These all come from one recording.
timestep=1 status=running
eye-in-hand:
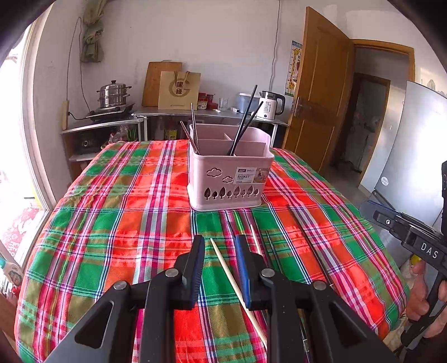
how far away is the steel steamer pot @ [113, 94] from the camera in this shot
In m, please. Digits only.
0.945
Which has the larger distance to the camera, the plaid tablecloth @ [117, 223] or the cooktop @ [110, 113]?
cooktop
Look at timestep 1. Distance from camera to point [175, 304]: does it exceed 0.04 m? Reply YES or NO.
YES
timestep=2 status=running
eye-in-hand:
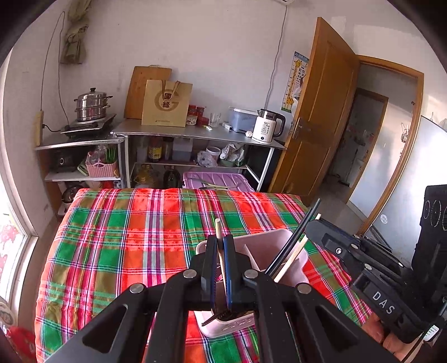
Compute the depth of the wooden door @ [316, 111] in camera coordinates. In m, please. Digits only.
1.130
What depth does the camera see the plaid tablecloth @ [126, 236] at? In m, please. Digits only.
0.328
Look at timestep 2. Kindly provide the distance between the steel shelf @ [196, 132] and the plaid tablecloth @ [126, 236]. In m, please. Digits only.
0.886
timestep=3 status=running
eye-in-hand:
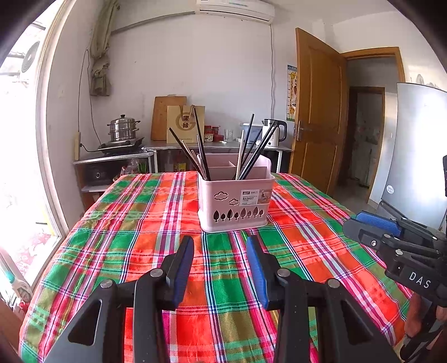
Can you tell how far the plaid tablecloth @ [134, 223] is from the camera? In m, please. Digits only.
0.337
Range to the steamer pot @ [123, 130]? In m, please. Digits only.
1.155
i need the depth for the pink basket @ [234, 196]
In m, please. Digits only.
0.324
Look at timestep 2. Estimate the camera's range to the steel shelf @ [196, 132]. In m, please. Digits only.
1.059
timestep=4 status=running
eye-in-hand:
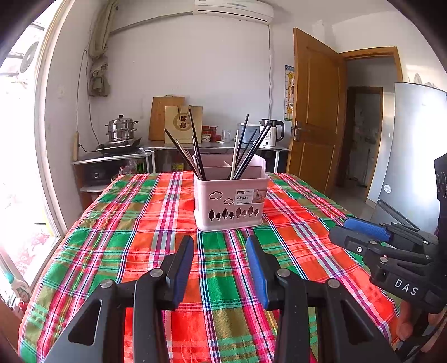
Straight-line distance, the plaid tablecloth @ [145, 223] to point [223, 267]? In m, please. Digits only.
0.196
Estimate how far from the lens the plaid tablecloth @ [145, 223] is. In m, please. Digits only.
0.346
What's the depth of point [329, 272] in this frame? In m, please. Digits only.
0.239
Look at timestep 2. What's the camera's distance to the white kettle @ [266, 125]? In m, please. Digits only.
1.081
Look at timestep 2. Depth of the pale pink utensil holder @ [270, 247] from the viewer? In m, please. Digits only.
0.252
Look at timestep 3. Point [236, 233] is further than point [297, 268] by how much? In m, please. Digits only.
0.086
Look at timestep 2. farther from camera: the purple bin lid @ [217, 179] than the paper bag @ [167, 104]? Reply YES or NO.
YES
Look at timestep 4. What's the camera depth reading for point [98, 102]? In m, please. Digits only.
1.215
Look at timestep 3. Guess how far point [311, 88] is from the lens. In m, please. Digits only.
1.165
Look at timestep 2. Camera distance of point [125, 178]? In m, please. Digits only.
1.011
